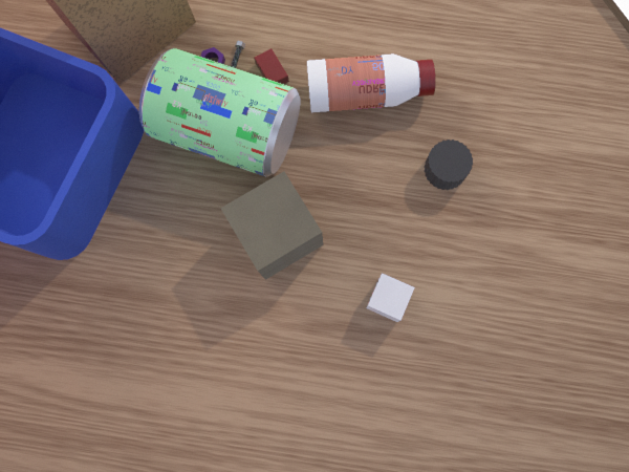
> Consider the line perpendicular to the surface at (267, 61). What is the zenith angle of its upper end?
~0°
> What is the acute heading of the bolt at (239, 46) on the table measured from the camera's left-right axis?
~75°
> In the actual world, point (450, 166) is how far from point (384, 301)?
~123 mm
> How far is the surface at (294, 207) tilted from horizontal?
~0°
